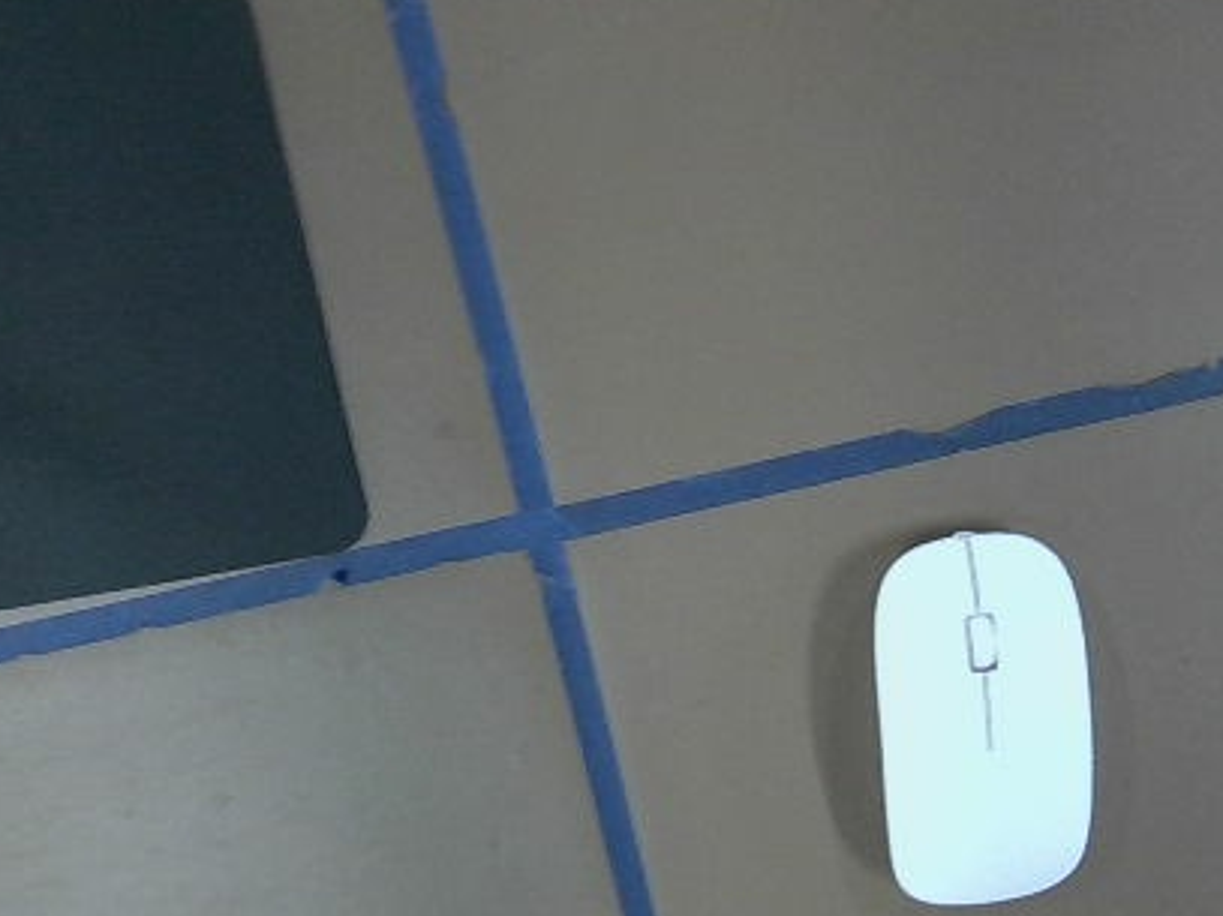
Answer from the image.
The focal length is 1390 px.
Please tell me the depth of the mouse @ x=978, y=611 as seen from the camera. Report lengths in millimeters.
Estimated at 383 millimeters.
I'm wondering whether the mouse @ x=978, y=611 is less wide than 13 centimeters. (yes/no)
yes
